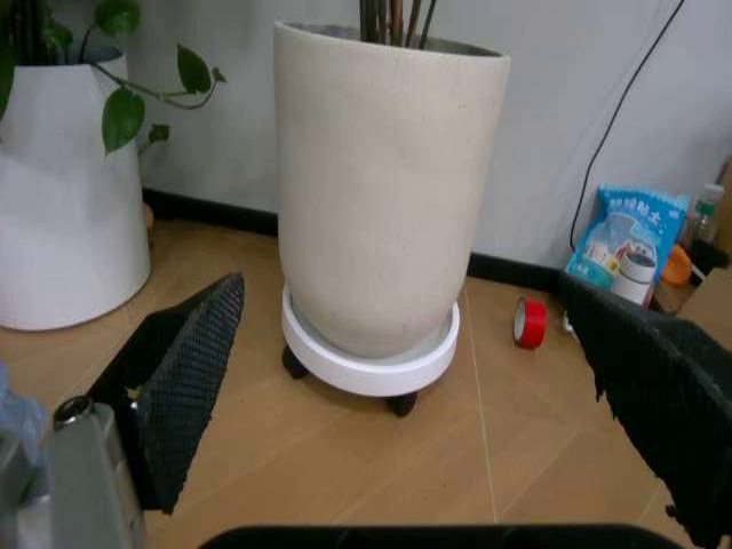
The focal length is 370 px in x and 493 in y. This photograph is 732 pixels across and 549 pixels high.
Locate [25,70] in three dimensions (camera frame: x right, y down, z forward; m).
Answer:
(-0.579, -0.267, 0.632)

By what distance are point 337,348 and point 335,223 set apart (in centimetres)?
20.9

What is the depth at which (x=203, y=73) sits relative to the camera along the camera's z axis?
709mm

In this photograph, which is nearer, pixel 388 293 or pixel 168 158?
pixel 388 293

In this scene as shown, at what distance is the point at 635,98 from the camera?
3.054 feet

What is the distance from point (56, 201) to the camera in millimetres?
727

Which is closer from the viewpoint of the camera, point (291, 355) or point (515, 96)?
point (291, 355)

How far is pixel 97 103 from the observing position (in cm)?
73.3

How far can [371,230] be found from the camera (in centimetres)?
56.9

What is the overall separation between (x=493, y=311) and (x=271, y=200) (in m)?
0.719

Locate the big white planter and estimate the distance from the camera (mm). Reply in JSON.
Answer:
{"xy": [383, 184], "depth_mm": 541}

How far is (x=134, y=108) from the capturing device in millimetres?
650

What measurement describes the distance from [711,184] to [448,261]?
2.573 ft

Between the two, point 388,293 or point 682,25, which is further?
point 682,25

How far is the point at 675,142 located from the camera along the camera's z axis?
94.9cm

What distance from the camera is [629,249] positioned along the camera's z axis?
0.908 meters

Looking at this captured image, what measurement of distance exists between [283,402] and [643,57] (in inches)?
41.47

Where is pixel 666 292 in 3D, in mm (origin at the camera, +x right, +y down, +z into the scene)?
(721, 28, 860)
